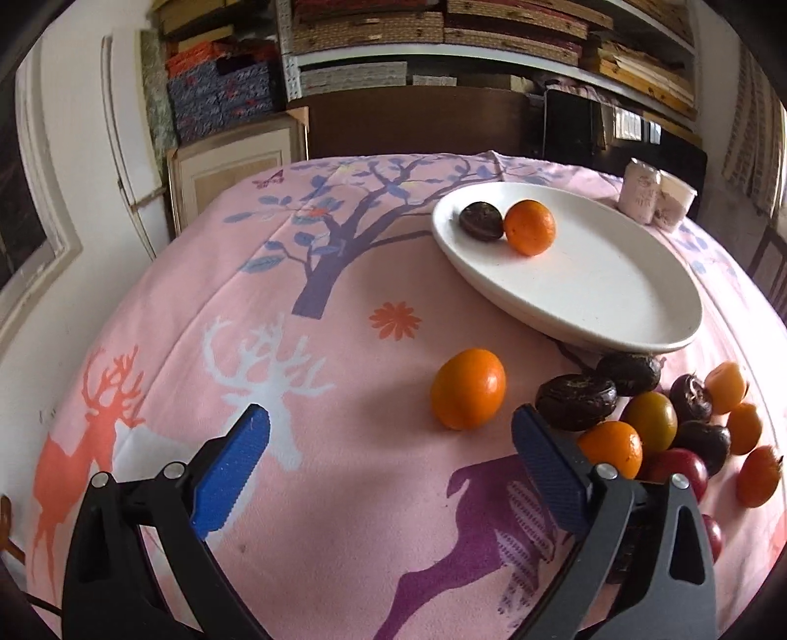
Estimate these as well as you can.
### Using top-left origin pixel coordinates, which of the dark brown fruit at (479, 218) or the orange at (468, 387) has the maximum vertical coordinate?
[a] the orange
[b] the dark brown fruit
a

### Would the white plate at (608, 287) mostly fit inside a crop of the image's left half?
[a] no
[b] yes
a

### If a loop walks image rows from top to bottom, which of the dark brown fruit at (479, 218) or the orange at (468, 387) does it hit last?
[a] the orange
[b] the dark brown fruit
a

